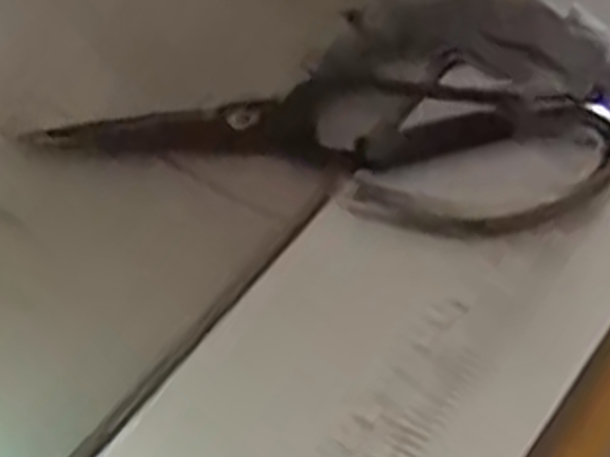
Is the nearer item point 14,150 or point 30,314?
point 30,314

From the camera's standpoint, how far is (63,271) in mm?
373

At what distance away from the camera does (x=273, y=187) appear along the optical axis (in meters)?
0.38

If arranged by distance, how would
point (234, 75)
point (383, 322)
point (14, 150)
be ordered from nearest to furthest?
point (383, 322)
point (14, 150)
point (234, 75)

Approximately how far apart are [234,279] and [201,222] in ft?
0.10

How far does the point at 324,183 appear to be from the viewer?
37.8 cm

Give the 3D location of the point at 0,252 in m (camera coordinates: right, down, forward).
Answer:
(-0.097, 0.008, 0.378)

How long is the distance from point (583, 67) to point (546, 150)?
3.6cm

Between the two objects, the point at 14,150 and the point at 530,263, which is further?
the point at 14,150

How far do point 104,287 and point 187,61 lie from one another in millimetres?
132

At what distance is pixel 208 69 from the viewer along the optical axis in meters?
0.46

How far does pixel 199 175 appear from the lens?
0.39 m

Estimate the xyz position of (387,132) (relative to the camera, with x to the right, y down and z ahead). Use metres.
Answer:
(0.027, -0.031, 0.386)

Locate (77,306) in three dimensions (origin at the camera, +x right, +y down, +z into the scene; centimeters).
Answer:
(-7.0, 2.4, 36.4)

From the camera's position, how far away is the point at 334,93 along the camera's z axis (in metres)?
0.41

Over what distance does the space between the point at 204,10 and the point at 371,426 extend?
217mm

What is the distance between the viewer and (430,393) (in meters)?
0.34

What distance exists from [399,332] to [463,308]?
21mm

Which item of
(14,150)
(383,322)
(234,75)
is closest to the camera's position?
(383,322)

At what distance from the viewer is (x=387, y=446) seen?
32.1cm

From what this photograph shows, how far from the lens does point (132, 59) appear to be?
0.48 meters
